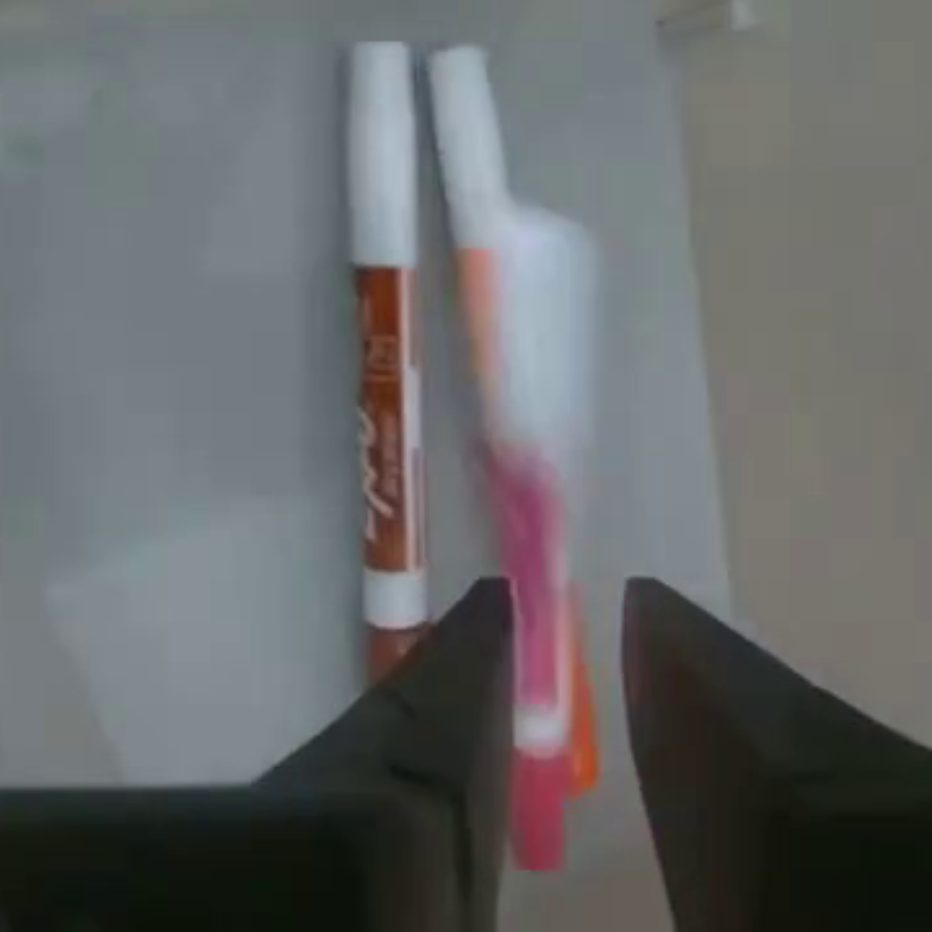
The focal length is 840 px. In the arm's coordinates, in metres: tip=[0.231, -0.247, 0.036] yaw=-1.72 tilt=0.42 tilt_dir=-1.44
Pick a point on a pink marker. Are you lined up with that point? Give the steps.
Pink marker: at (539, 493)
Going straight down, the gripper lands at: (441, 510)
Gap right in the image ~ 0.018 m
Gap up in the image ~ 0.003 m
Image right, in the arm's axes = (cos(yaw), sin(yaw)) = (cos(-1.72), sin(-1.72)) = (-0.149, -0.989)
Image up, in the arm's axes = (-sin(yaw), cos(yaw)) = (0.989, -0.149)
Move = gap right * image right + gap up * image up = 0.018 * (-0.149, -0.989) + 0.003 * (0.989, -0.149) = (0.000, -0.018) m
Target = tip + move = (0.231, -0.247) + (0.000, -0.018) = (0.231, -0.265) m
Distance to move = sqrt(0.000**2 + (-0.018)**2) = 0.018 m
Lined up (within 0.02 m)? 0.018 < 0.02, so yes
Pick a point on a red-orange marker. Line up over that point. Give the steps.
Red-orange marker: at (381, 337)
Going straight down, the gripper lands at: (441, 510)
Gap right in the image ~ -0.013 m
Gap up in the image ~ 0.032 m
Image right, in the arm's axes = (cos(yaw), sin(yaw)) = (cos(-1.72), sin(-1.72)) = (-0.149, -0.989)
Image up, in the arm's axes = (-sin(yaw), cos(yaw)) = (0.989, -0.149)
Move = gap right * image right + gap up * image up = -0.013 * (-0.149, -0.989) + 0.032 * (0.989, -0.149) = (0.034, 0.008) m
Target = tip + move = (0.231, -0.247) + (0.034, 0.008) = (0.265, -0.239) m
Distance to move = sqrt(0.034**2 + 0.008**2) = 0.035 m
Lined up to begin with (within 0.02 m)? 0.035 >= 0.02, so no
